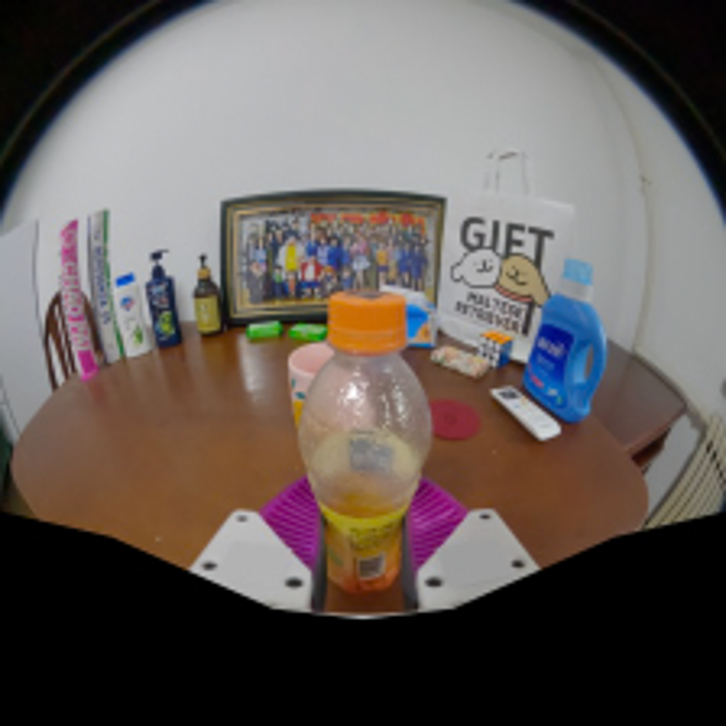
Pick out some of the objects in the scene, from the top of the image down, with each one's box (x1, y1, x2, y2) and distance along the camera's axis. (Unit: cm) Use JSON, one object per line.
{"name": "white gift bag", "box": [438, 149, 574, 363], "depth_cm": 50.9}
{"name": "framed group photo", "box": [220, 191, 444, 324], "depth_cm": 68.4}
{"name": "dark blue pump bottle", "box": [146, 250, 182, 347], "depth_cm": 52.6}
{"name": "brown pump bottle", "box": [194, 256, 224, 337], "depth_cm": 62.6}
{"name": "blue detergent bottle", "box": [525, 259, 606, 421], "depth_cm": 37.6}
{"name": "white bottle blue cap", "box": [564, 259, 593, 285], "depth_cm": 31.1}
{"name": "green small box", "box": [246, 321, 282, 340], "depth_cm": 63.8}
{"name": "green small box", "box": [288, 324, 327, 340], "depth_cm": 62.7}
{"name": "pink cup", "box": [288, 344, 334, 425], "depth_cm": 36.4}
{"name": "white remote control", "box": [489, 386, 561, 441], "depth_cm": 38.9}
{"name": "red round coaster", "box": [431, 399, 480, 441], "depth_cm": 38.4}

